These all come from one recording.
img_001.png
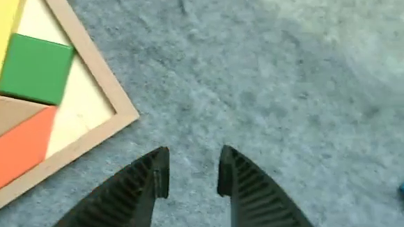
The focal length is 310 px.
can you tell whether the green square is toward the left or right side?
left
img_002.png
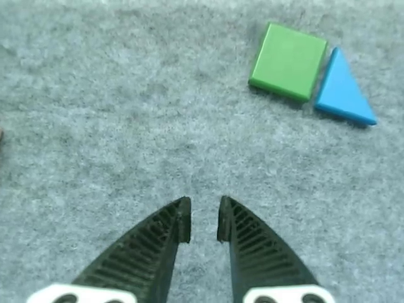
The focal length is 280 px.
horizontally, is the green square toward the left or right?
right
